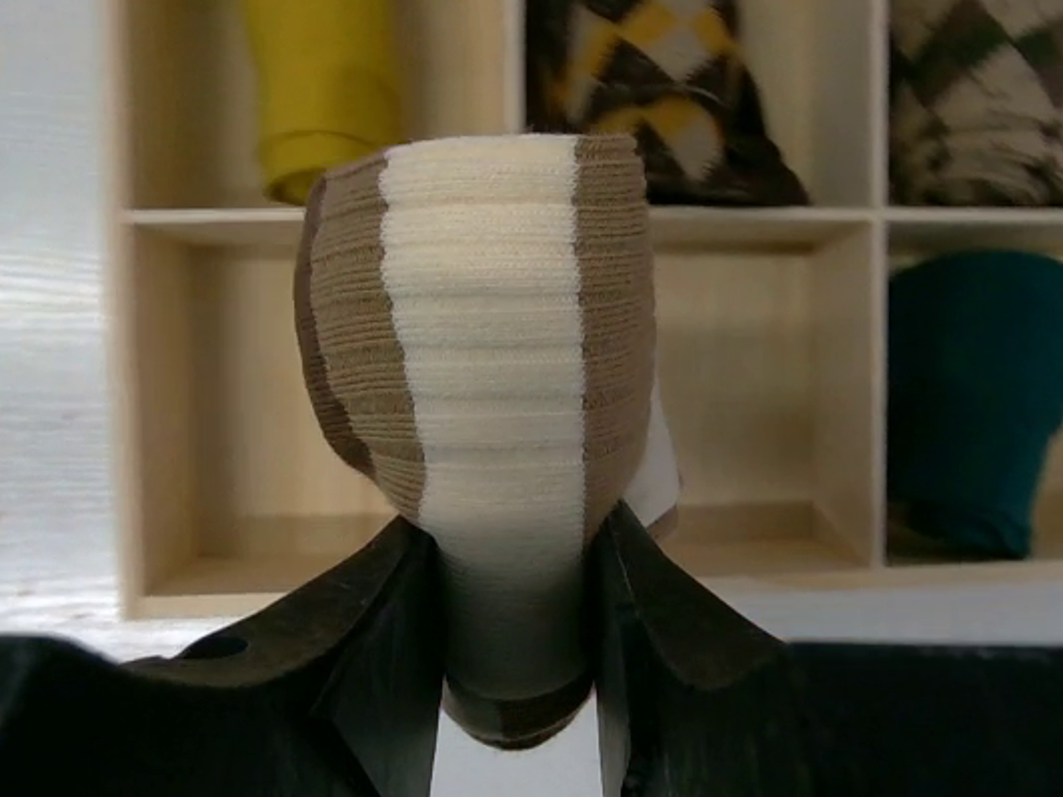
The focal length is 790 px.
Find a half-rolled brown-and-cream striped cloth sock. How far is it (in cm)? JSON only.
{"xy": [475, 281], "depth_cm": 9.8}
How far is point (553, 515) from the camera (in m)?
0.109
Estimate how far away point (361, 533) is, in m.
0.269
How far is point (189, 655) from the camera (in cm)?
7.3
